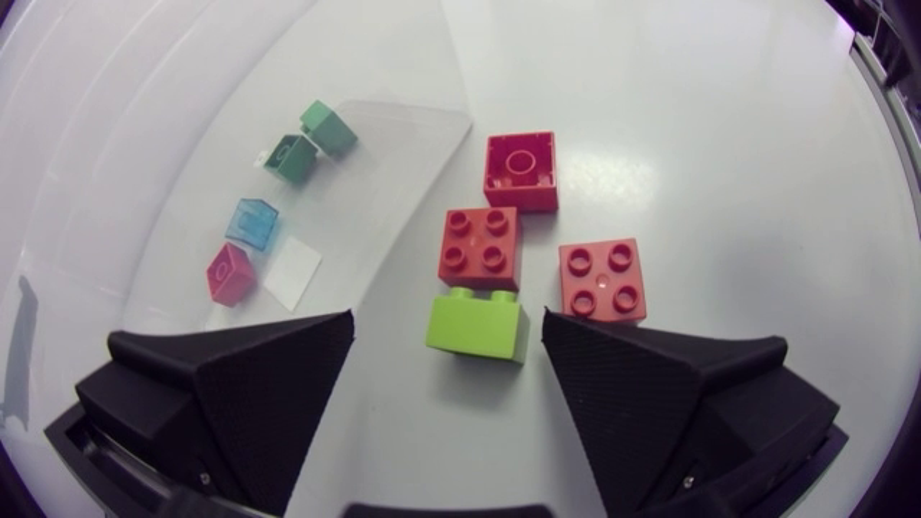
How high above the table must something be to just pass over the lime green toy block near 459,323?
31 mm
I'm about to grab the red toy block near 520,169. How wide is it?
32 mm
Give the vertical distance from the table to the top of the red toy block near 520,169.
24 mm
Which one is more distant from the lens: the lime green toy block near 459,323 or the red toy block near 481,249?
the red toy block
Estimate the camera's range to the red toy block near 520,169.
147 mm
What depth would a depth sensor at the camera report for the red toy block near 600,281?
110 mm
